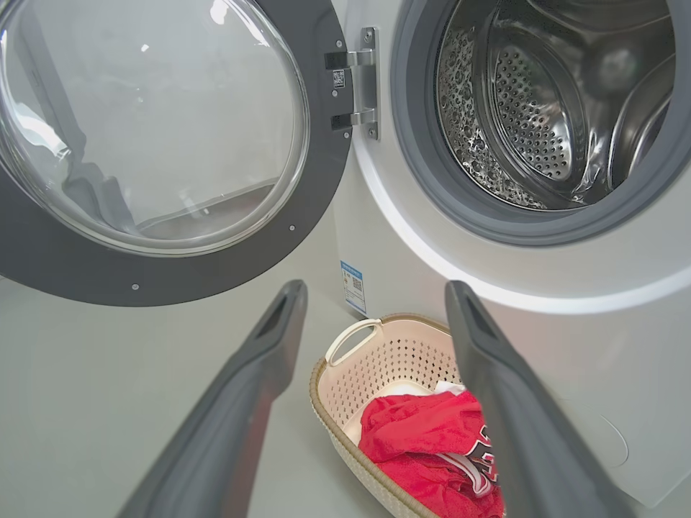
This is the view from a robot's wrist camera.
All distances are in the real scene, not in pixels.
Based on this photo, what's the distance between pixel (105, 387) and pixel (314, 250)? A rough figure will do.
~511 millimetres
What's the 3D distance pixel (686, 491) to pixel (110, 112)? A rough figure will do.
~739 millimetres
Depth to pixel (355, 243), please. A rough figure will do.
~578 millimetres
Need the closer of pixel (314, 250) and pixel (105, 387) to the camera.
Pixel (105, 387)
